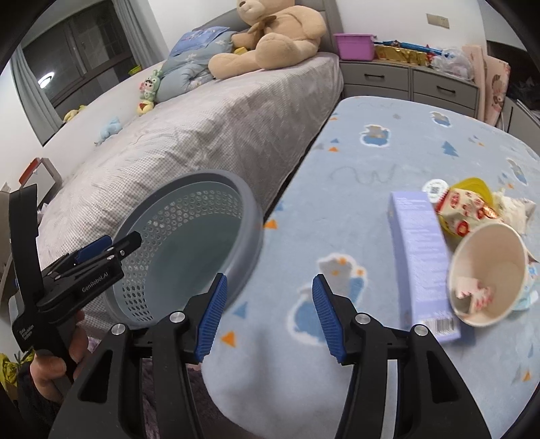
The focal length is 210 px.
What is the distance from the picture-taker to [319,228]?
22.1 cm

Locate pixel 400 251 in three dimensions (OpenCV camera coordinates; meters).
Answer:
(0.117, 0.022, 0.159)

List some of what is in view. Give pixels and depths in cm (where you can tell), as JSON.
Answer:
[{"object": "red-and-white snack wrapper", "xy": [469, 209]}, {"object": "blue blanket", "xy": [388, 149], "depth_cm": 27.9}, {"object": "tipped paper cup", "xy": [487, 274]}, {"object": "lilac carton", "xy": [420, 260], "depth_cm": 13.4}]

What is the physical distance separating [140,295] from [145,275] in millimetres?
47

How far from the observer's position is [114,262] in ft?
0.419

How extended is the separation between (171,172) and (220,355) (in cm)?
39.1

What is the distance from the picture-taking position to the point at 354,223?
213 mm

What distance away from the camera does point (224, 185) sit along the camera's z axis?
301mm

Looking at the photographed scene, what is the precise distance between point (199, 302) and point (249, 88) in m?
0.673

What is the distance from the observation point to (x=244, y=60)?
837 mm

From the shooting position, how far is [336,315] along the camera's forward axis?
8.1 cm

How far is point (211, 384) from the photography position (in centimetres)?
14.1

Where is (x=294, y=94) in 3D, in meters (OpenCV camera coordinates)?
(0.093, -0.516, 0.693)

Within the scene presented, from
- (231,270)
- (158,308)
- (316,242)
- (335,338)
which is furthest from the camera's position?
(158,308)

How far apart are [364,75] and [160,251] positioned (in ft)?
4.535

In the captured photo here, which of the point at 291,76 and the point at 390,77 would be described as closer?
the point at 291,76

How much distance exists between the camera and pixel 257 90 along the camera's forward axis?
561 mm

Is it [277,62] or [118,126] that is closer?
[277,62]
